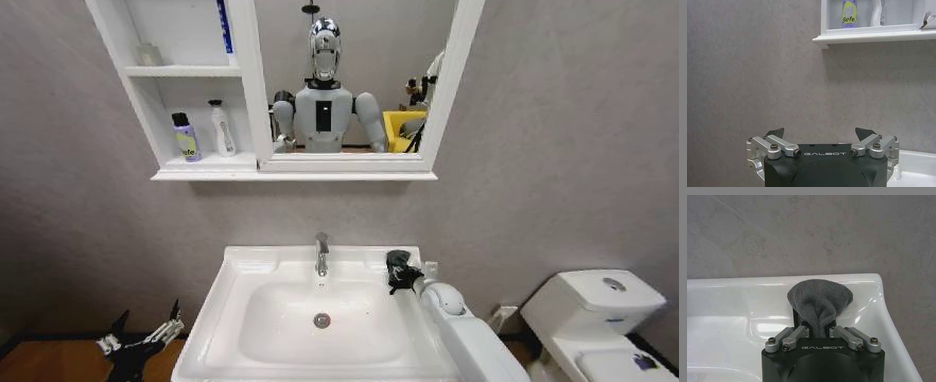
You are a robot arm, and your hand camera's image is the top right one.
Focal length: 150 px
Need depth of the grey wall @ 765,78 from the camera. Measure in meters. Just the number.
0.670

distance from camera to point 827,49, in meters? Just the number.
0.586

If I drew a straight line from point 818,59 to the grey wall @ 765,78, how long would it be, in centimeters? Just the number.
25.1

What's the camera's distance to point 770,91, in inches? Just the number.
26.4

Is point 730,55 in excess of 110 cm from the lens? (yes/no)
no

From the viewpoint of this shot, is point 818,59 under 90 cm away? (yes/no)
yes

